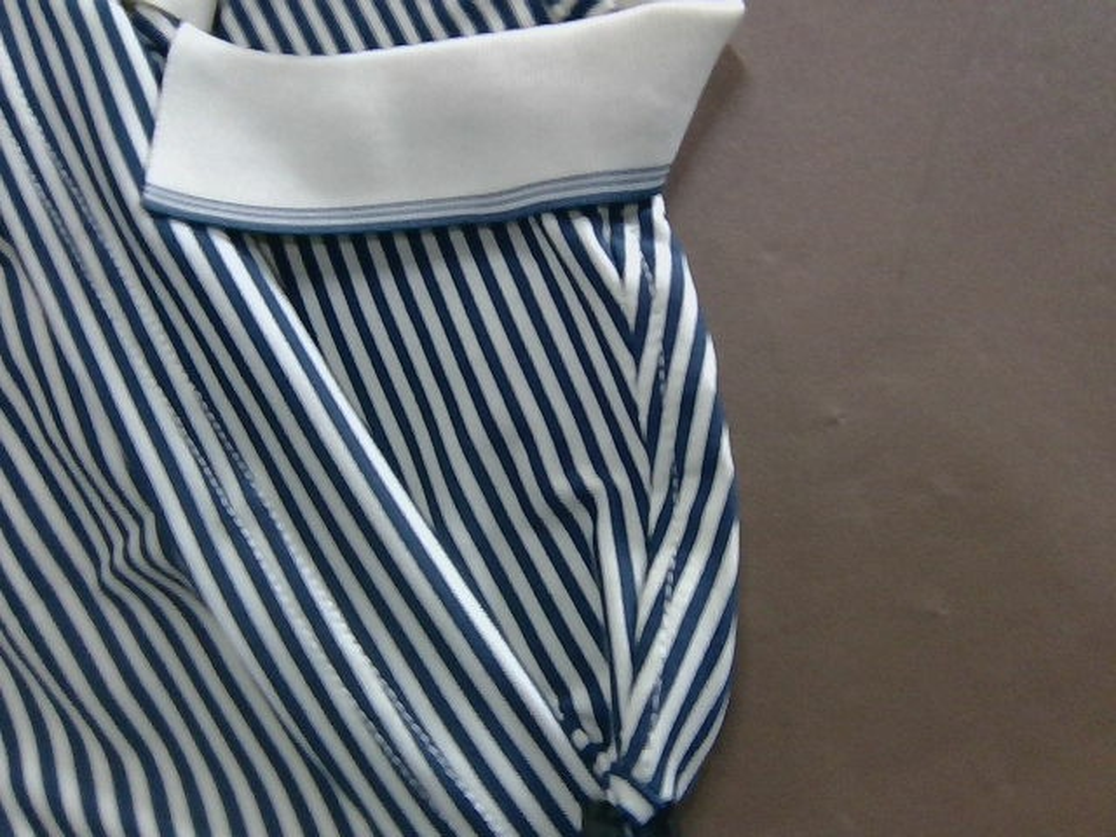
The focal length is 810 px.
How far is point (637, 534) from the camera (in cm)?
16.3
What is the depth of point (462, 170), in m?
0.175
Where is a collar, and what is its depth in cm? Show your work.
Position in the image: (513, 122)
Edges: (157, 115), (689, 115)
Span in the image = 689 − 157 = 532 px
Physical span ≈ 12.1 cm
Distance = focal length × physical span ÷ span in the image = 810 × 12.1 ÷ 532 = 18.4 cm
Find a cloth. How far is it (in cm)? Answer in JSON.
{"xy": [370, 483], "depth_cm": 17.0}
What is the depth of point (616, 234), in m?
0.170
